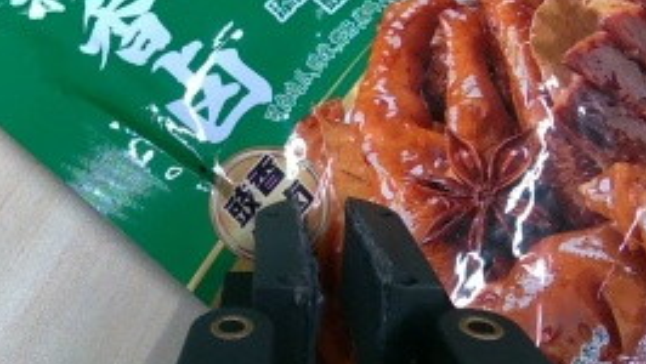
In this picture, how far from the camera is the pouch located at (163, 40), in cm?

12.3 centimetres.

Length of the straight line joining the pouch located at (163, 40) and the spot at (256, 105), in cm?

2.8 centimetres.

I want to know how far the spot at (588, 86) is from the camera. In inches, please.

5.1 inches.

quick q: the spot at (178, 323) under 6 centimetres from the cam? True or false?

False.

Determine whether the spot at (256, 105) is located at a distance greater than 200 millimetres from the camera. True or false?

False.

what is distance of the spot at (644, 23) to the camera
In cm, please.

14.0 centimetres.

